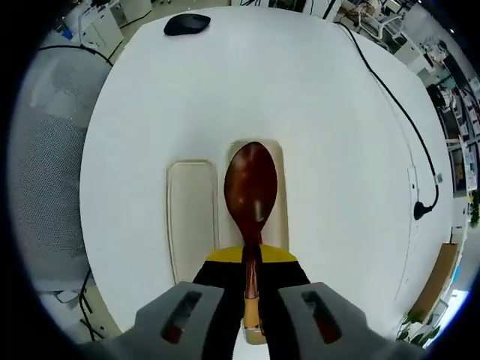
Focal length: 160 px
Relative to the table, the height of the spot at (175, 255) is 0.0 cm.
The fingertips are 2.6 cm off the table.
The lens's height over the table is 16.0 cm.
